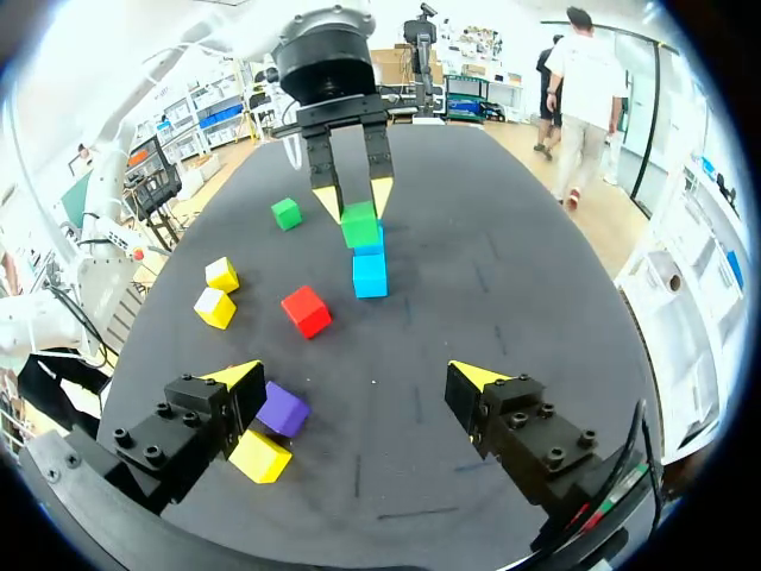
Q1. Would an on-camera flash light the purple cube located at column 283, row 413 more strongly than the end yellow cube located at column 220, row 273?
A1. yes

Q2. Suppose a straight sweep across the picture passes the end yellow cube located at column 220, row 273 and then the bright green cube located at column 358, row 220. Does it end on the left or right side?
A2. right

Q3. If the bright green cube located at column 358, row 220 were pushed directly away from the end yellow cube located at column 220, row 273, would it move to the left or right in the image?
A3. right

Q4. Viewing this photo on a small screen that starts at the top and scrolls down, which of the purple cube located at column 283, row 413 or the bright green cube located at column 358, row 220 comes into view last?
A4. the purple cube

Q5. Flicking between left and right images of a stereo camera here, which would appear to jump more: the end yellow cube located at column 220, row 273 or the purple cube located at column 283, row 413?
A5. the purple cube

